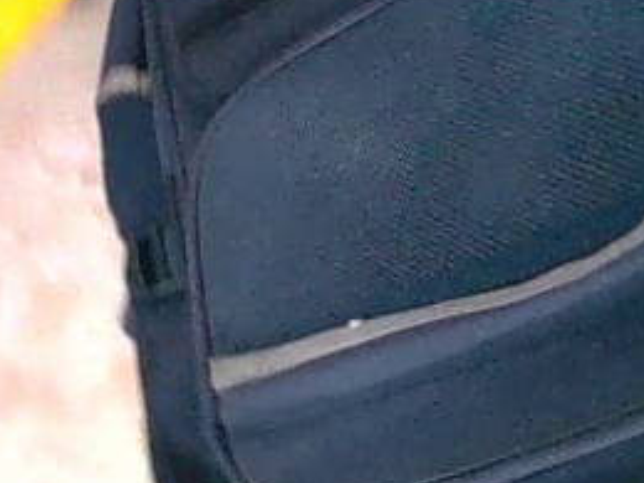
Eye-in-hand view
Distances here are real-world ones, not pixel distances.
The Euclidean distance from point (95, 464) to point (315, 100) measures 20 cm.
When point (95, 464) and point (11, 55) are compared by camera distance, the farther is point (95, 464).
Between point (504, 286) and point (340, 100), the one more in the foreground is point (504, 286).
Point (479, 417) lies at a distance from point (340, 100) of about 11 cm.
